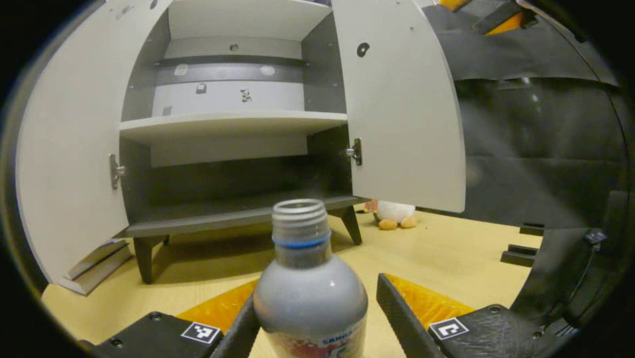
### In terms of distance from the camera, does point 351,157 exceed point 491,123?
No.

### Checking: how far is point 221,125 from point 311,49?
Approximately 0.454 m.

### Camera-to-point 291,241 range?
Approximately 0.095 m.

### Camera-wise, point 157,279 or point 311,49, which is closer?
Point 157,279.

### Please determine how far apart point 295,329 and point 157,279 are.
Approximately 0.406 m.

